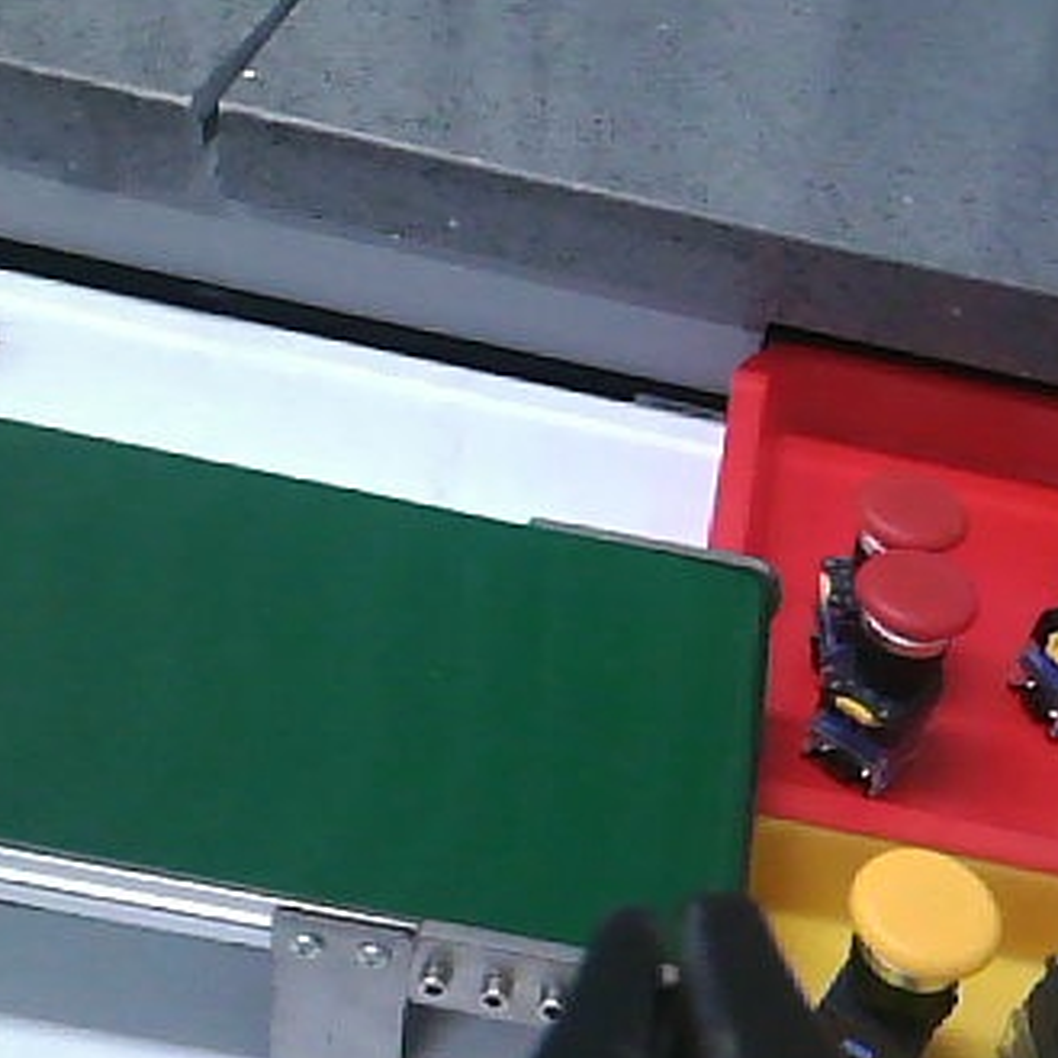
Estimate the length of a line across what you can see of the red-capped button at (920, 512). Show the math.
Physical size ~ 3.5 cm
Edge pixels: (860, 512), (966, 512)
Apparent size = 966 - 860 = 106 px
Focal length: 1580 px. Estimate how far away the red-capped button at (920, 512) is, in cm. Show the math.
Depth = focal length * physical size / apparent size = 1580 * 3.5 / 106 = 52.2 cm
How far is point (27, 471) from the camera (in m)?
0.46
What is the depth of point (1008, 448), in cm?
65.0
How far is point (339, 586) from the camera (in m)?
0.45
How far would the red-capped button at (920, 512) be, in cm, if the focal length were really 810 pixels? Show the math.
Depth = focal length * physical size / apparent size = 810 * 3.5 / 106 = 26.7 cm
